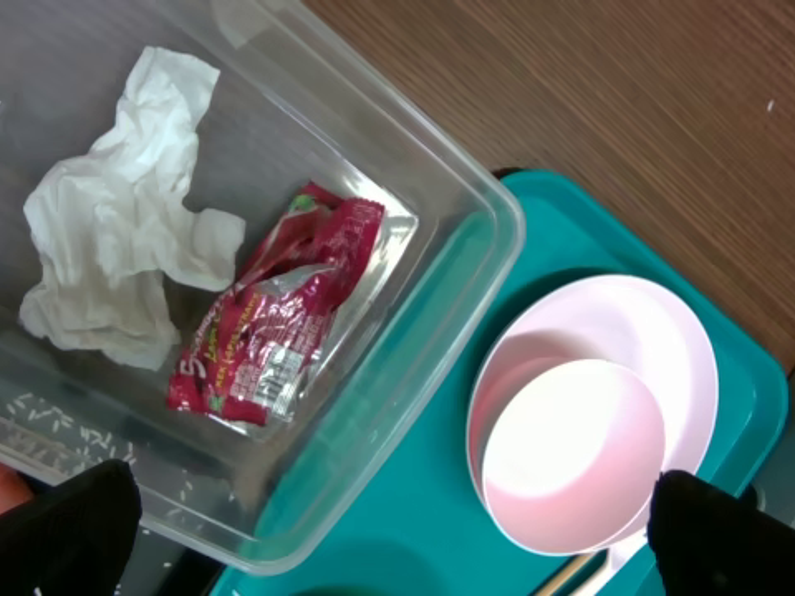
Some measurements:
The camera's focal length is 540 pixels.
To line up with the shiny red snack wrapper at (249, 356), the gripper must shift left.
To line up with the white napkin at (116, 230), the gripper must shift left.
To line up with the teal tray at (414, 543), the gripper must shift right.
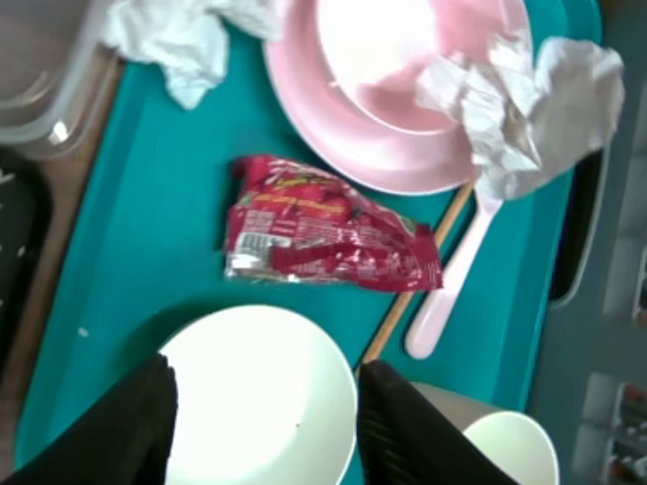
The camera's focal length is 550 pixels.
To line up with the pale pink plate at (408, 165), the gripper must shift right.
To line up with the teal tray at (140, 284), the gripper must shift left.
